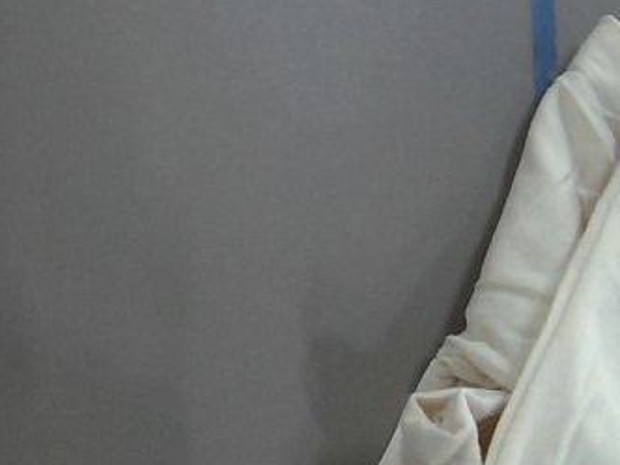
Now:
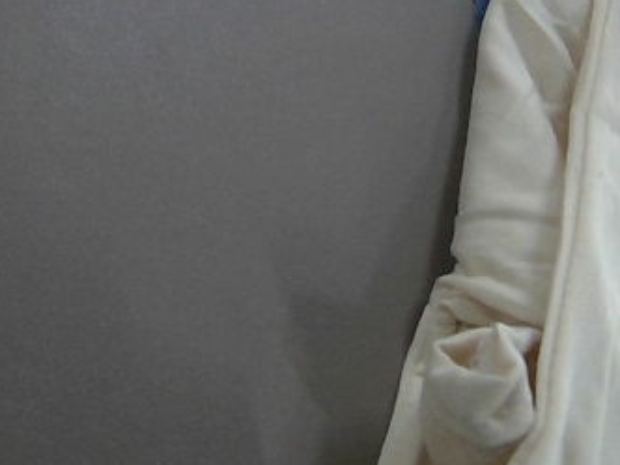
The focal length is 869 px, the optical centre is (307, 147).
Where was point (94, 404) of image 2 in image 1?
[137, 399]
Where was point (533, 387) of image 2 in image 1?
[485, 446]
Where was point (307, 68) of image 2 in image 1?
[360, 141]
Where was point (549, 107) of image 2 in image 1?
[585, 193]
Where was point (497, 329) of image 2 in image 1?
[461, 393]
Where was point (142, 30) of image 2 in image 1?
[220, 104]
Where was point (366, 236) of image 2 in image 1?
[390, 291]
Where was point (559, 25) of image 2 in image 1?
[609, 117]
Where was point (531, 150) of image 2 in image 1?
[551, 234]
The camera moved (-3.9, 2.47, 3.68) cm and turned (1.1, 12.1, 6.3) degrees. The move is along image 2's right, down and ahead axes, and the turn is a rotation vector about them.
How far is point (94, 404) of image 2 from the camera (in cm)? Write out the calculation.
Match in image 1: (137, 399)
Lens distortion: small
Without the rotation = (137, 399) rotated by (-1.1, -12.1, -6.3) degrees = (-33, 463)
Parallax in x = -33 - 94 = -127 px
Pixels from centre = -33 - 307 = -340 px
Depth = (focal length * move right - pixels from centre * move ahead) / parallax = (869 * (-3.9) - (-340) * 3.68) / (-127) = (-3389.1 - (-1251.2)) / (-127) = -2137.9 / (-127) = 16.8 cm
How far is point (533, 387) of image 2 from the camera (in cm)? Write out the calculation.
Match in image 1: (485, 446)
Lens distortion: small
Without the rotation = (485, 446) rotated by (-1.1, -12.1, -6.3) degrees = (332, 446)
Parallax in x = 332 - 533 = -201 px
Pixels from centre = 332 - 307 = 25 px
Depth = (focal length * move right - pixels from centre * move ahead) / parallax = (869 * (-3.9) - 25 * 3.68) / (-201) = (-3389.1 - 92) / (-201) = -3481.1 / (-201) = 17.3 cm
